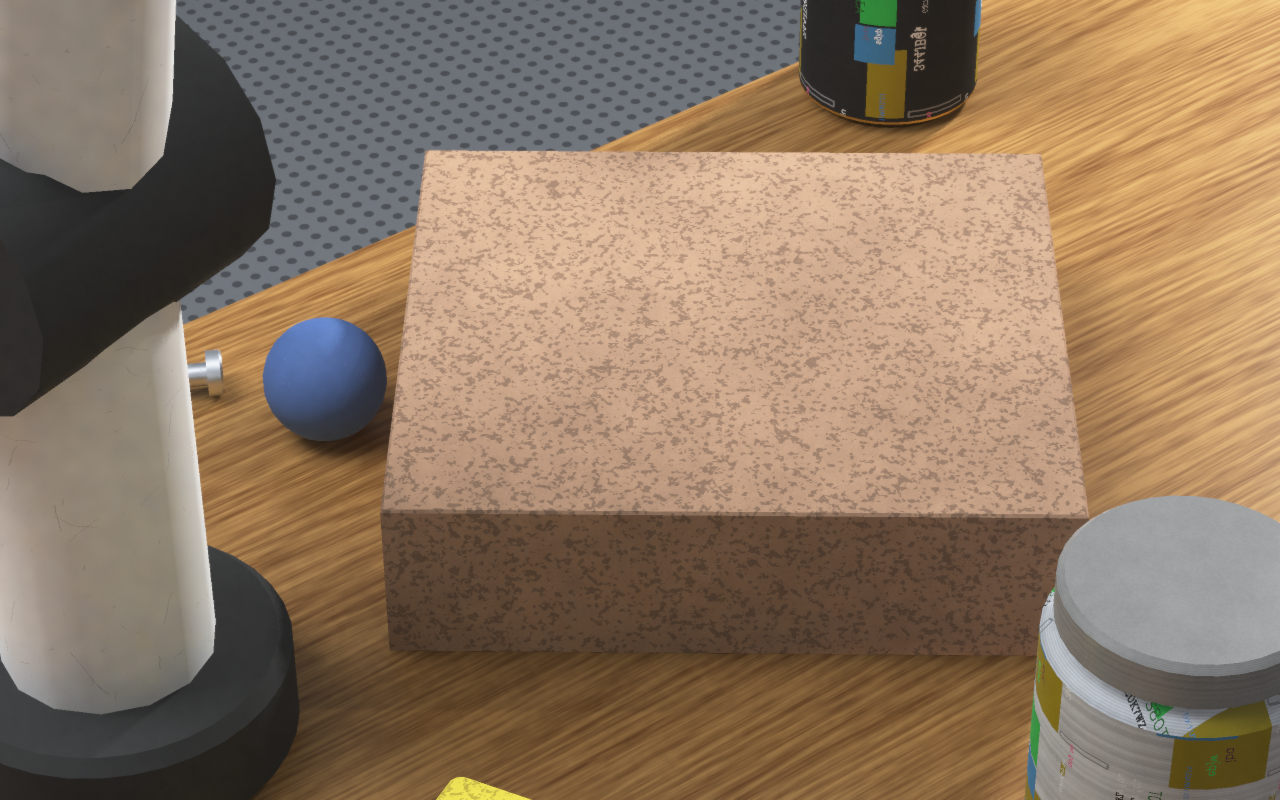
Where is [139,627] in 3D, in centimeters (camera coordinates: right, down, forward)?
(-13.7, 6.2, 93.7)

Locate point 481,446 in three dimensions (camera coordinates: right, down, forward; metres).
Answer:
(-0.047, 0.014, 1.013)

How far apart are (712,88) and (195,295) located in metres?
0.488

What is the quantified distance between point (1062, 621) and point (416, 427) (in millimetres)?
239

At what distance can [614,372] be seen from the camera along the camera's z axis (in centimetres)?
104.1

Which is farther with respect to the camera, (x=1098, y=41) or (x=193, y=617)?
(x=1098, y=41)

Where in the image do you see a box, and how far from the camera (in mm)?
(730, 406), 1027 mm

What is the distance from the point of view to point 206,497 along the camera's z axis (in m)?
1.082

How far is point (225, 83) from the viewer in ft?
2.880

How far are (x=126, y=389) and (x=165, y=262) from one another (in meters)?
0.042

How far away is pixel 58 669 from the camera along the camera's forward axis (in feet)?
3.097

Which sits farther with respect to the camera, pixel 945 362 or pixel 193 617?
pixel 945 362

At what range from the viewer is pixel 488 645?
1.021 meters

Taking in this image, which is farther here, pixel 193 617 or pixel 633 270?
pixel 633 270

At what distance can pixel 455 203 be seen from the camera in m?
1.113

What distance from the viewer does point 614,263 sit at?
1086mm

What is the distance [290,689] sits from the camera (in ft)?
3.207

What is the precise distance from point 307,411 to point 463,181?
99mm
